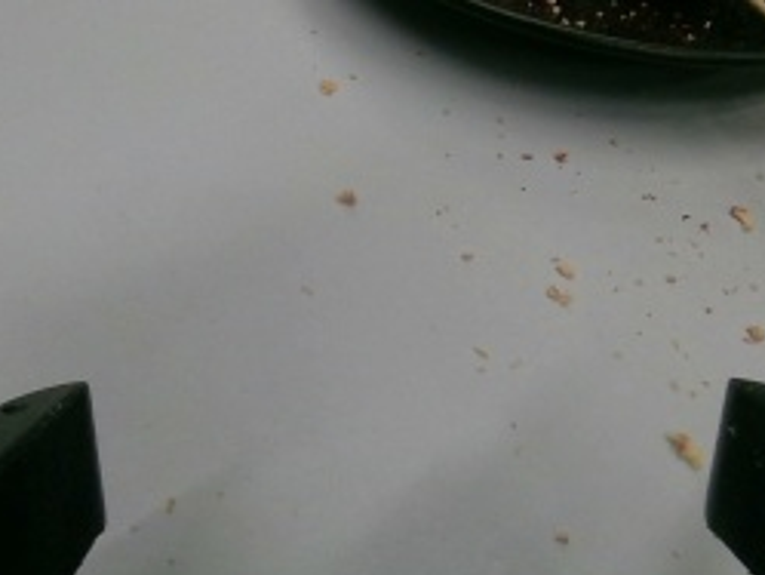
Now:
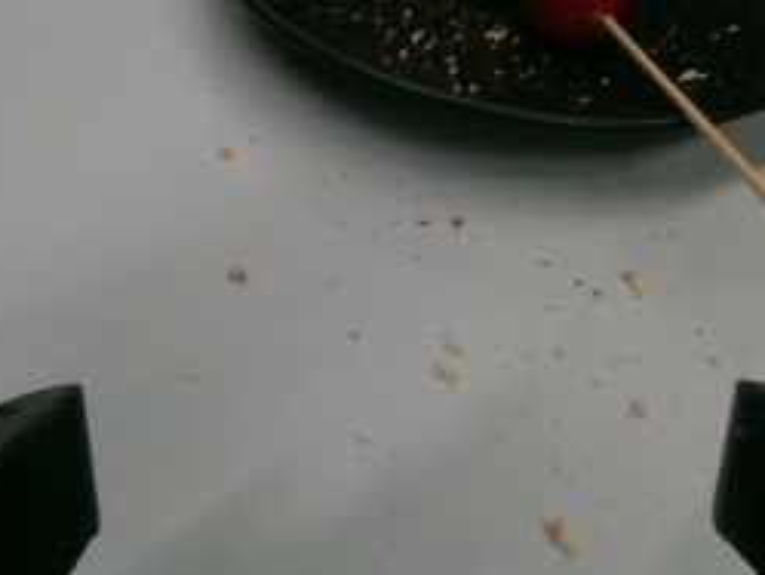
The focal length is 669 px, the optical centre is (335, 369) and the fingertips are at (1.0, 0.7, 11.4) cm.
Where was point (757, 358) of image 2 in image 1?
out of view
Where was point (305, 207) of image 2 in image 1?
[409, 140]
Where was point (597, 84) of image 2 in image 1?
[700, 26]
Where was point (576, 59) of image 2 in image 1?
[675, 5]
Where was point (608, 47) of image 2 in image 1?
out of view
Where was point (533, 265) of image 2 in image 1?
[639, 200]
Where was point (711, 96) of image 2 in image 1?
out of view
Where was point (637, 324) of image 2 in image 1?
[748, 256]
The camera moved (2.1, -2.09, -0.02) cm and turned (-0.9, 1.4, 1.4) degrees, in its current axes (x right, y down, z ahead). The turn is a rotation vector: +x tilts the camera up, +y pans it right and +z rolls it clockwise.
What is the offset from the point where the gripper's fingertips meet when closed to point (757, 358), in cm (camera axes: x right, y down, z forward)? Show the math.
In image 1: out of view, so can't triangulate
Depth by eye ≈ 15.6 cm
Right of the camera = (x − centre x) × depth ÷ focal length = (757 − 335) × 15.6 ÷ 669 = 9.8 cm
Down from the camera = (y − centre y) × depth ÷ focal length = (358 − 369) × 15.6 ÷ 669 = -0.3 cm
From the fingertips = (right, down, depth) − fingertips = (9.8, -0.3, 15.6) − (1.0, 0.7, 11.4) = (8.8, -1.0, 4.2) cm
Between the fingers? no
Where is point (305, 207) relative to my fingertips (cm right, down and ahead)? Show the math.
In image 1: (409, 140)
Lens distortion: small
With the camera's turn undone = (409, 140) rotated by (0.9, -1.4, -1.4) degrees = (387, 127)
Disparity in x = 387 − 305 = 82 px
Pixels from centre = 387 − 335 = 52 px
Depth = (focal length × move right − pixels from centre × move ahead) ÷ disparity = (669 × 2.1 − 52 × (-0.02)) ÷ 82 = (1404.9 − (-1.04)) ÷ 82 = 1405.94 ÷ 82 = 17.1 cm
Right of the camera = (x − centre x) × depth ÷ focal length = (305 − 335) × 17.1 ÷ 669 = -0.8 cm
Down from the camera = (y − centre y) × depth ÷ focal length = (207 − 369) × 17.1 ÷ 669 = -4.1 cm
From the fingertips = (right, down, depth) − fingertips = (-0.8, -4.1, 17.1) − (1.0, 0.7, 11.4) = (-1.8, -4.8, 5.7) cm
Between the fingers? no
